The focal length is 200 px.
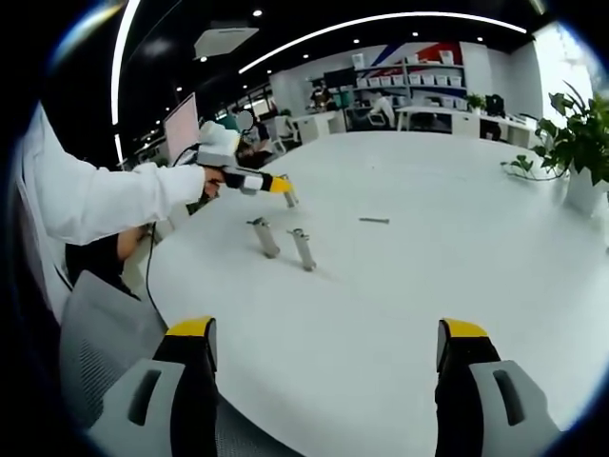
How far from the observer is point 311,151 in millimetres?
842

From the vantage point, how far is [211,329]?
0.069 m

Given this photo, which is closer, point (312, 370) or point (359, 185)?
point (312, 370)

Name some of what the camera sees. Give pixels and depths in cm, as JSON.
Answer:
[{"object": "loose cotter pin", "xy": [373, 219], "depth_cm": 33.7}]

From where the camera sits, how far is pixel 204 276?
312mm

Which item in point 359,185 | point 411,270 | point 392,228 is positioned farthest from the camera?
point 359,185

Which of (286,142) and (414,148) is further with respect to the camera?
(286,142)

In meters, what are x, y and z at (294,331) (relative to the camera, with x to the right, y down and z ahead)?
(-0.024, 0.108, 0.204)

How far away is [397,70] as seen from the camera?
137.44 inches

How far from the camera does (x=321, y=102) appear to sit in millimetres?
3882

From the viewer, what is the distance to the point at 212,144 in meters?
0.278

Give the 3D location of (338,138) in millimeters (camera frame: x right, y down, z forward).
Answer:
(117, -499, 978)

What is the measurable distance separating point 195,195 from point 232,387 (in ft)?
0.942

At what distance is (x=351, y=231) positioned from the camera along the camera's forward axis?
323mm

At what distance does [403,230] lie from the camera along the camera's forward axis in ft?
0.972

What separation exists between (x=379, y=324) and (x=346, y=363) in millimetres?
53

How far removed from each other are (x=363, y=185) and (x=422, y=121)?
3943 millimetres

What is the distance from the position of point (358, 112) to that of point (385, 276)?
4883 mm
